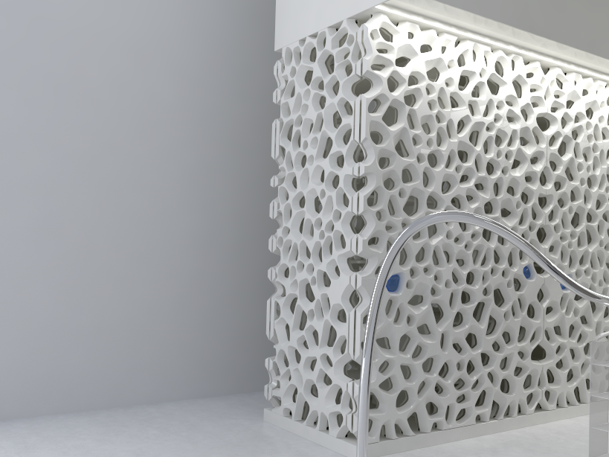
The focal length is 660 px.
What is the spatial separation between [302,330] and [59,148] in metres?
2.56

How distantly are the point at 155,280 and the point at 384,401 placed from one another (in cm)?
252

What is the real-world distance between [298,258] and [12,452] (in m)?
2.42

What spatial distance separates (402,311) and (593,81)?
3071 millimetres

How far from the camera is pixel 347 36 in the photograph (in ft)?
15.7

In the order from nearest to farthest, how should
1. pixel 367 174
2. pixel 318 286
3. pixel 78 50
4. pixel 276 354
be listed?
pixel 367 174 < pixel 318 286 < pixel 276 354 < pixel 78 50

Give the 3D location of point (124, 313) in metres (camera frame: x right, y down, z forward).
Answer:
(-1.60, 0.76, 5.90)

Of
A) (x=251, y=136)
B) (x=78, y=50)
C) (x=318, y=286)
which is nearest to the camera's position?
(x=318, y=286)

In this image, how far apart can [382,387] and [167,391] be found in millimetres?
2184

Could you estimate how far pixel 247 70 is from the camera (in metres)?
6.64

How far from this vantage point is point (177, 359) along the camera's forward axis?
6.17 metres

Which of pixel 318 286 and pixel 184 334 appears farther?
pixel 184 334

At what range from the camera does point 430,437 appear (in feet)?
15.9

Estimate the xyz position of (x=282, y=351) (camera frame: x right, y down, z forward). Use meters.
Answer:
(-0.18, 1.00, 5.35)

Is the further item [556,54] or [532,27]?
[556,54]

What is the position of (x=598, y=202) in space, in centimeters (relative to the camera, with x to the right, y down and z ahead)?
(280, -24, 623)

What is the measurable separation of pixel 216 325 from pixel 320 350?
1.81 meters

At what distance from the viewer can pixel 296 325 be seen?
5.21m

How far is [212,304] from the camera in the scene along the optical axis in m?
6.38

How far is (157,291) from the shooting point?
607cm

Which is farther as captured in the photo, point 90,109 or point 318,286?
point 90,109

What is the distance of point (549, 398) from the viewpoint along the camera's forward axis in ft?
18.8

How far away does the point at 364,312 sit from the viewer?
4.52 m
